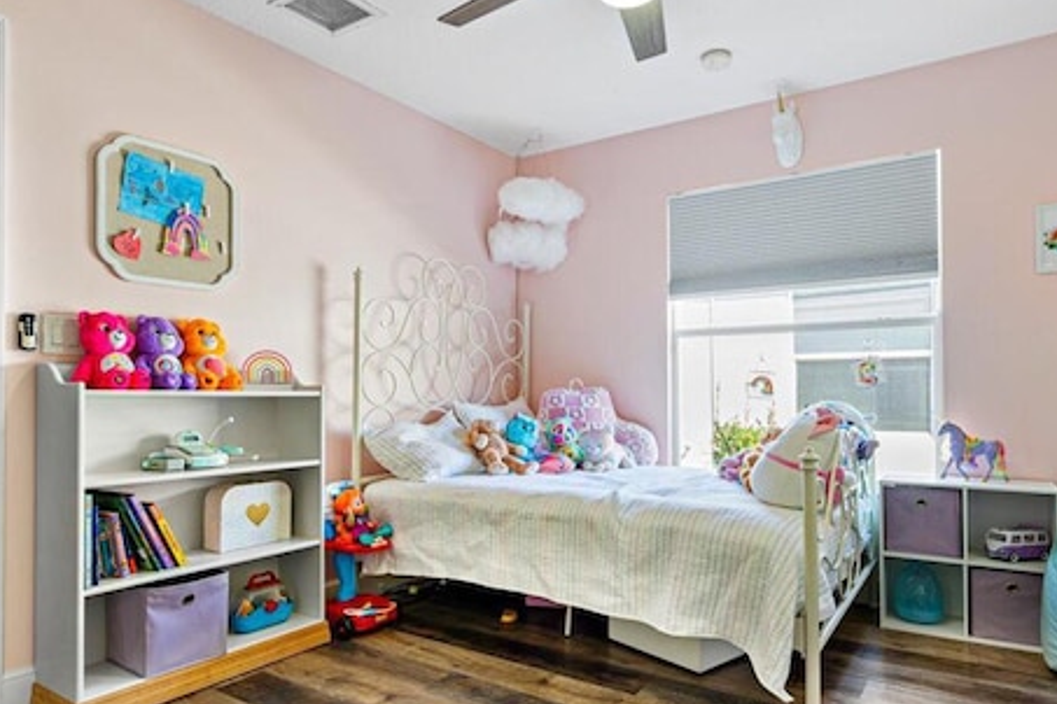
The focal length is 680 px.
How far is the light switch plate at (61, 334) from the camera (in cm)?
219.8
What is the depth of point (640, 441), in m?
3.662
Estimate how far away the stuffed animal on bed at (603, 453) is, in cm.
341.8
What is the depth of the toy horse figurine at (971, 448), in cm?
286.5
